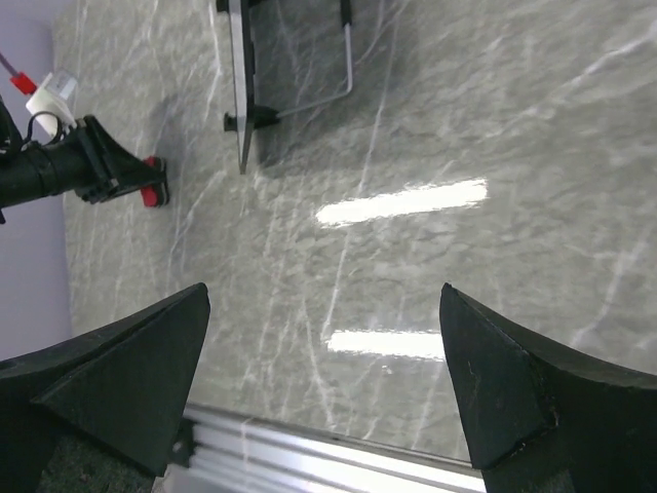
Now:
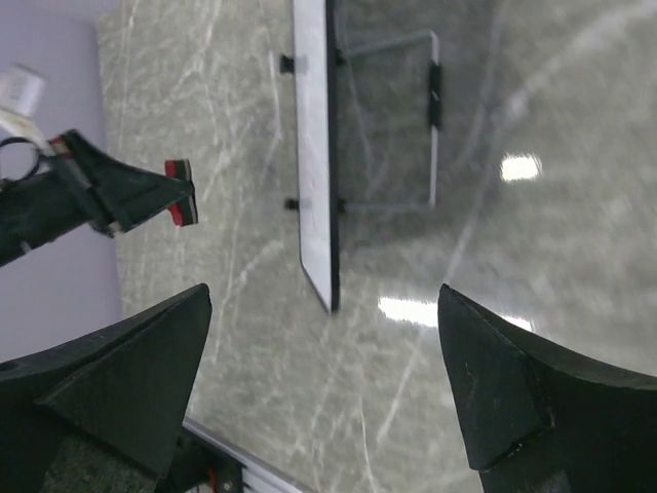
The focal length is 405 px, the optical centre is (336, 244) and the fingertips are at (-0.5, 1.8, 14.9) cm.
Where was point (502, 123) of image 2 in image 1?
[400, 6]
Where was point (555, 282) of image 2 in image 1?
[456, 125]
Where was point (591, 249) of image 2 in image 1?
[480, 88]
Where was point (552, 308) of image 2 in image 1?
[456, 147]
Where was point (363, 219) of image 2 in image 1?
[295, 124]
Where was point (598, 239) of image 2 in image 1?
[485, 79]
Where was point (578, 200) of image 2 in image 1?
[465, 50]
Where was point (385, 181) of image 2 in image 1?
[311, 84]
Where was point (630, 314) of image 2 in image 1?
[516, 130]
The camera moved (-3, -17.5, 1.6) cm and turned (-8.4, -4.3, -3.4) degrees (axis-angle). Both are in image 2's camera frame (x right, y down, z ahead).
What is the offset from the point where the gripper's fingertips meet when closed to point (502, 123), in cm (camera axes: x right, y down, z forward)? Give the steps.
In image 1: (400, 6)
Lens distortion: small
With the camera's turn undone = (400, 6) rotated by (8.4, 4.3, 3.4) degrees = (458, -81)
Shift in y = -81 - 123 = -204 px
Pixels from centre = -81 - 244 = -325 px
Depth = (focal length * move down - pixels from centre * move ahead) / shift = (405 * (-17.5) - (-325) * 1.6) / (-204) = (-7087.5 - (-520)) / (-204) = -6567.5 / (-204) = 32.2 cm
Right of the camera = (x - centre x) * depth / focal length = (502 - 336) * 32.2 / 405 = 13.2 cm
Down from the camera = (y - centre y) * depth / focal length = (123 - 244) * 32.2 / 405 = -9.6 cm
Offset = (right, down, depth) - fingertips = (13.2, -9.6, 32.2) - (-0.5, 1.8, 14.9) = (13.7, -11.4, 17.3) cm
Would the fingertips close on that exact spot? no
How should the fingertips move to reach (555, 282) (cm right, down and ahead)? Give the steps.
In image 1: (456, 125)
Lens distortion: small
With the camera's turn undone = (456, 125) rotated by (8.4, 4.3, 3.4) degrees = (507, 62)
Shift in y = 62 - 282 = -220 px
Pixels from centre = 62 - 244 = -182 px
Depth = (focal length * move down - pixels from centre * move ahead) / shift = (405 * (-17.5) - (-182) * 1.6) / (-220) = (-7087.5 - (-291.2)) / (-220) = -6796.3 / (-220) = 30.9 cm
Right of the camera: about 16.9 cm
Down from the camera: about 3.0 cm
Offset = (right, down, depth) - fingertips = (16.9, 3.0, 30.9) - (-0.5, 1.8, 14.9) = (17.4, 1.2, 16.0) cm
Would the fingertips close on that exact spot? no
